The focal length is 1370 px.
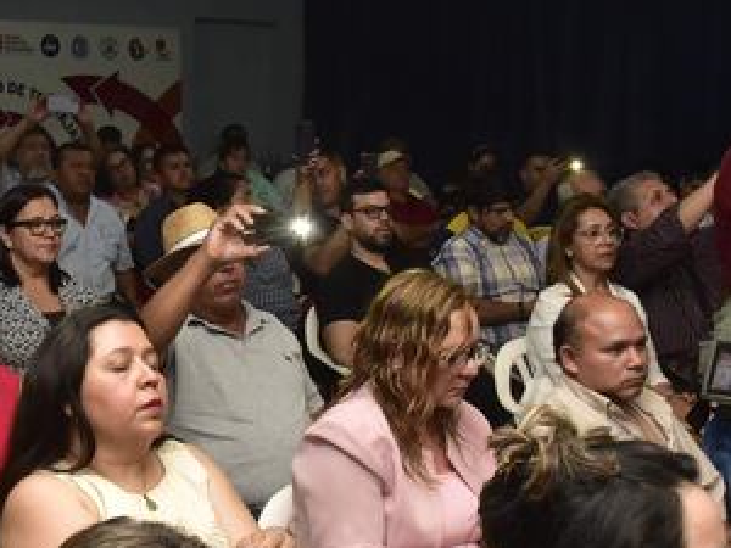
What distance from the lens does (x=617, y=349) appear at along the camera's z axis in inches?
121

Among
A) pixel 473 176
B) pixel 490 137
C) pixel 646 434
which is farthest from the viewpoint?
pixel 490 137

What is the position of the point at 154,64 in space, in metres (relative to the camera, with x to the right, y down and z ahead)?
(-1.73, -1.73, 11.24)

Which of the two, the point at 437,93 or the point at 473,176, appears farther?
the point at 437,93

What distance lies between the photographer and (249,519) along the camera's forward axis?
8.48 ft

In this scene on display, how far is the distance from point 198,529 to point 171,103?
9282 mm

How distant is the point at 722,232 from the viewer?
3.04 meters

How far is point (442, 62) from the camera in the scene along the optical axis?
11212mm

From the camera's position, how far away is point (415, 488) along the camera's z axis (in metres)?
2.52

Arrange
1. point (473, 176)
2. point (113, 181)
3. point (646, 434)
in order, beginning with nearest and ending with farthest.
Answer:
1. point (646, 434)
2. point (473, 176)
3. point (113, 181)

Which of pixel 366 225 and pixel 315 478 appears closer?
pixel 315 478

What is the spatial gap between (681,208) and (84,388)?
279 centimetres

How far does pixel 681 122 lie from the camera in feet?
32.2

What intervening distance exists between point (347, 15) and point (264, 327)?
8481 mm

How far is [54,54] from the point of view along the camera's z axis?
10592 mm

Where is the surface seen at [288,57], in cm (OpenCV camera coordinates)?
(-69, -192, 1225)

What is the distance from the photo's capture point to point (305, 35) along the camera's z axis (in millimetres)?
12281

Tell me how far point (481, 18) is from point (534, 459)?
9.63 meters

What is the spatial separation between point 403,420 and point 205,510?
40 centimetres

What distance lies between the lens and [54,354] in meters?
2.35

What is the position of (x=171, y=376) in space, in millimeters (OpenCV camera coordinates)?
(-501, 266, 3531)

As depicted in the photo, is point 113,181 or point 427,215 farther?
point 113,181

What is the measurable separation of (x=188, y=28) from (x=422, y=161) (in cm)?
226
